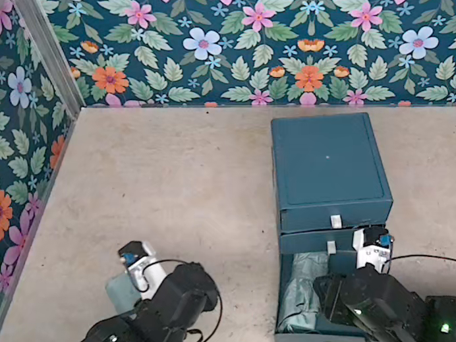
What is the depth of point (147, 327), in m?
0.592
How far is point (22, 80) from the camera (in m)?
1.038
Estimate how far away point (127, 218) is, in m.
1.040
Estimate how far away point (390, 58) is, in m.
1.155
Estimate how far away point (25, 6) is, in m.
1.011
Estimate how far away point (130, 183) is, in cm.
108.6
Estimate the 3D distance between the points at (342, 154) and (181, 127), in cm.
49.6
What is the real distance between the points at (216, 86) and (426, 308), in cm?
78.7
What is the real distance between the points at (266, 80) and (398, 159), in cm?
37.6
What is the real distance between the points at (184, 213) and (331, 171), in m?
0.376
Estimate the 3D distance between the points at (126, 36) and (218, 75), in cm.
22.8
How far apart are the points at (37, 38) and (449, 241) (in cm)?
99.4
